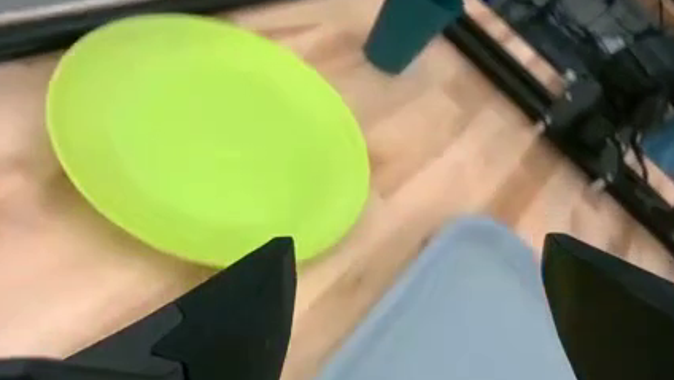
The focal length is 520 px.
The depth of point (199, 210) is 0.375 m.
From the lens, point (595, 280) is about 0.083 m away.
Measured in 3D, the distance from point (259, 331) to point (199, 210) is 0.303 m.
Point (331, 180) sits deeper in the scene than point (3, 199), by 0.116 m.
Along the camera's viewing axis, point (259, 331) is 0.084 m out.
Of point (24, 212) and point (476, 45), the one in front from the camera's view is point (24, 212).
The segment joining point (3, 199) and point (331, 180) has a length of 0.228 m.
